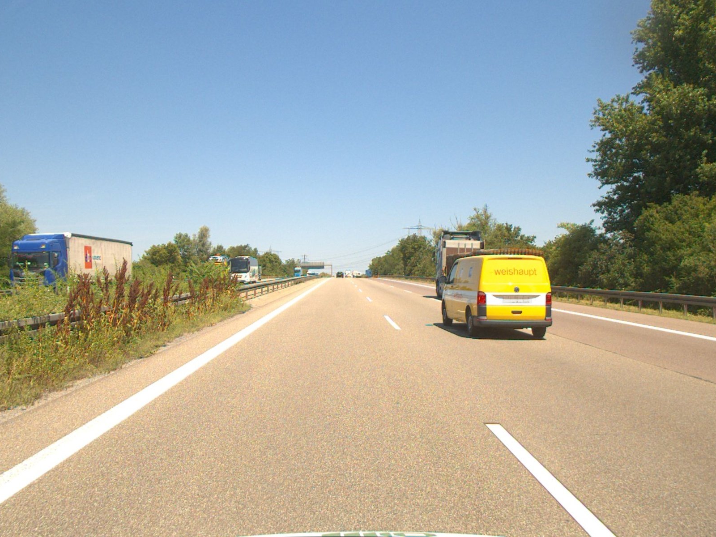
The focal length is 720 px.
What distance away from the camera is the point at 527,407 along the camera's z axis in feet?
27.2

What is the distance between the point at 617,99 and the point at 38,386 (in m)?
43.6

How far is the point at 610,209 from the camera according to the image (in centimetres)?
4679

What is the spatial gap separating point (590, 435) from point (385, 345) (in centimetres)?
798

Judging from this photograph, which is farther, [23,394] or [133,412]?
[23,394]

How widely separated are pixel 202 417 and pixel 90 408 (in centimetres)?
138

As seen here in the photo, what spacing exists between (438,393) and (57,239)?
132 feet

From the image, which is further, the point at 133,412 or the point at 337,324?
the point at 337,324

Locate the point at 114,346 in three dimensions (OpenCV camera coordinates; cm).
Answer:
(-431, 131, 1270)

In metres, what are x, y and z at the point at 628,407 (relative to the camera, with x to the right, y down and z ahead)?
(3.14, 1.54, 8.48)

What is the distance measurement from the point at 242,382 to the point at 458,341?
7.29 meters

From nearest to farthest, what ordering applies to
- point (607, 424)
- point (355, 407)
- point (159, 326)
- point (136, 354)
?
point (607, 424)
point (355, 407)
point (136, 354)
point (159, 326)

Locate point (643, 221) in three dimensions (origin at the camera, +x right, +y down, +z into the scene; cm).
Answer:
(1478, -230, 3776)

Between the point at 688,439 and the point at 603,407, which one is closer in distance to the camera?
the point at 688,439

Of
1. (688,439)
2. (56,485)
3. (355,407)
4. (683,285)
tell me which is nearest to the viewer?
(56,485)

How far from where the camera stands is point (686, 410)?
834cm

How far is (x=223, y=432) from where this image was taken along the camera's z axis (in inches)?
266

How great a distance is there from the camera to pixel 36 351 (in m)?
9.95

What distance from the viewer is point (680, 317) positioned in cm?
2590

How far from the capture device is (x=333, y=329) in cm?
1897

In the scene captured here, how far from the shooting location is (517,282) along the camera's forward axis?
15913mm

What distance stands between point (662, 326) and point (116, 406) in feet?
57.4

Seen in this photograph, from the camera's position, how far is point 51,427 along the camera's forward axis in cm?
685
